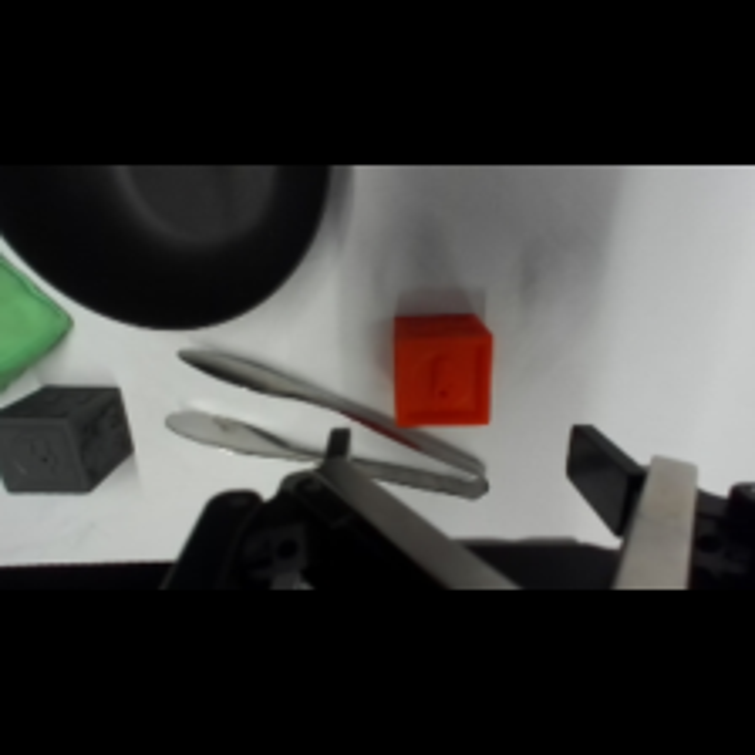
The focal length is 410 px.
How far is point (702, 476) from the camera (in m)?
0.305
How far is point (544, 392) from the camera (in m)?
0.286
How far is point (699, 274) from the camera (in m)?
0.256
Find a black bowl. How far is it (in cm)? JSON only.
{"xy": [170, 247], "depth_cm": 25.2}
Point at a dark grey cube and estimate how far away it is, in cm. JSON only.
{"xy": [52, 439], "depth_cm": 25.2}
